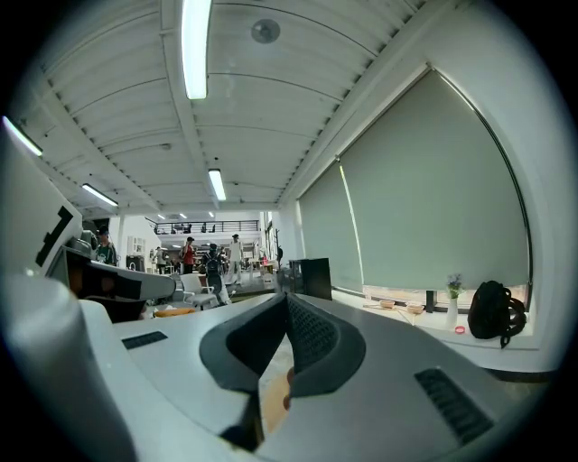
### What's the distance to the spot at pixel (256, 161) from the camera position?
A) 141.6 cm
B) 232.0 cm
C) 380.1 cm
B) 232.0 cm

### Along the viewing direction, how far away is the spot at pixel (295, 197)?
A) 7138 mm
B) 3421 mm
B) 3421 mm

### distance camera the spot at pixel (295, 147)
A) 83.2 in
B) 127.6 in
A) 83.2 in

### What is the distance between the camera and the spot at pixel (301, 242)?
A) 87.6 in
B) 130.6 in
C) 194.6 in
B) 130.6 in

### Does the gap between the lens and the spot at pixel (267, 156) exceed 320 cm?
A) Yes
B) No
B) No

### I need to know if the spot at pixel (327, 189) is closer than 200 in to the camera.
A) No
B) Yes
B) Yes

